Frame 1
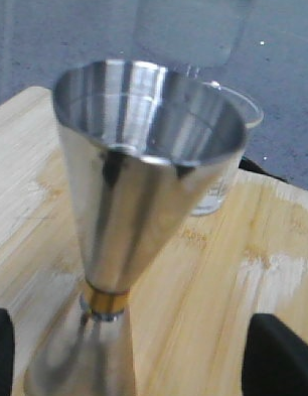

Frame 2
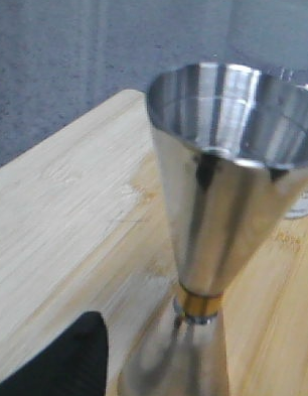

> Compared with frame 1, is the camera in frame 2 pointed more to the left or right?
left
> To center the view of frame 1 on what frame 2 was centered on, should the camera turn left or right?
left
